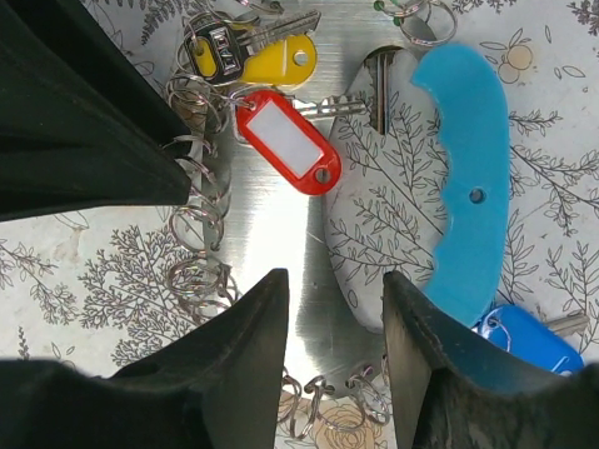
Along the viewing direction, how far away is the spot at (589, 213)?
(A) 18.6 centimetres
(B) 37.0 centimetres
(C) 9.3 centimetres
(A)
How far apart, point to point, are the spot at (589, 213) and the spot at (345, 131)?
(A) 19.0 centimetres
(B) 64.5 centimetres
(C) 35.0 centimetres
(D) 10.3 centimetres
(D)
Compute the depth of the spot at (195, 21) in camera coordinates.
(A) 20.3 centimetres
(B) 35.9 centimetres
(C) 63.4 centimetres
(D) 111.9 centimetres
(A)
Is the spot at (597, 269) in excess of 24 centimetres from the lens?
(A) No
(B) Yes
(A)
